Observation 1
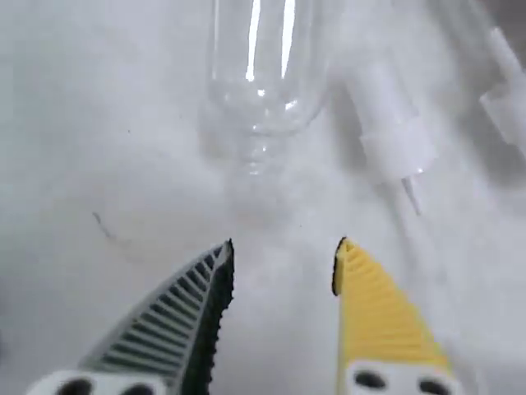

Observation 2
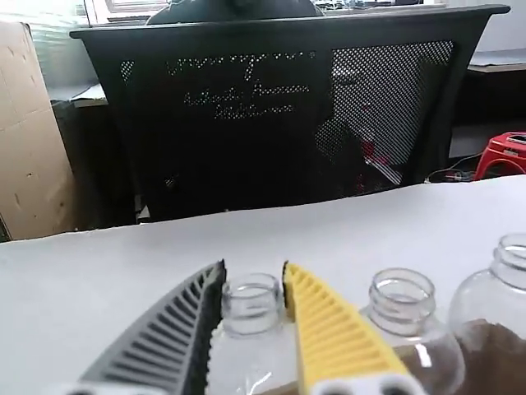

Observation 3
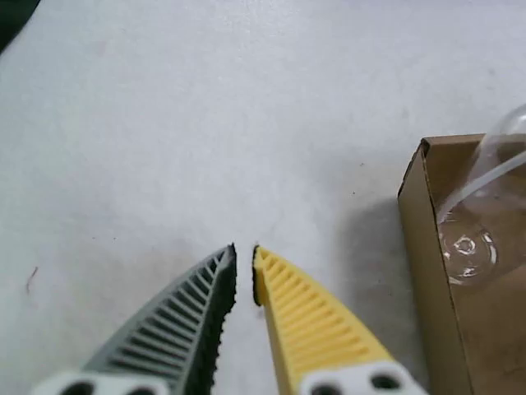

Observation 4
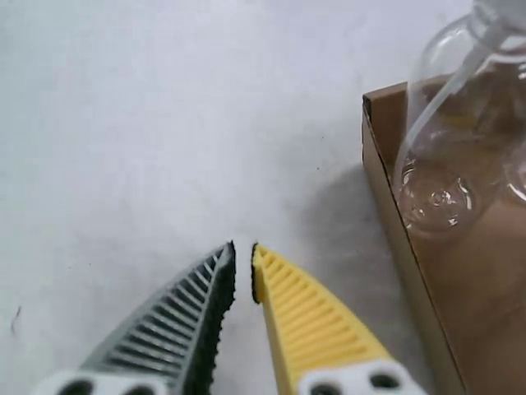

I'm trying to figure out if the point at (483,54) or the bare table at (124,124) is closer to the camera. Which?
the point at (483,54)
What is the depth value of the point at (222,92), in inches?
9.9 inches
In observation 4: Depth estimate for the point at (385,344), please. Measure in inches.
6.3 inches
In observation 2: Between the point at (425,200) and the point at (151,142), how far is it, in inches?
14.3 inches
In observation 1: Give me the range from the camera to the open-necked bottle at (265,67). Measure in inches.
5.5 inches
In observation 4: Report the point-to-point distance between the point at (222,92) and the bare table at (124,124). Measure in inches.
2.8 inches
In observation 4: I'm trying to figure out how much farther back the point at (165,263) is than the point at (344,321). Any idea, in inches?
4.1 inches
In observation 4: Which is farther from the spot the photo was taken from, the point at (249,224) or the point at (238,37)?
the point at (238,37)
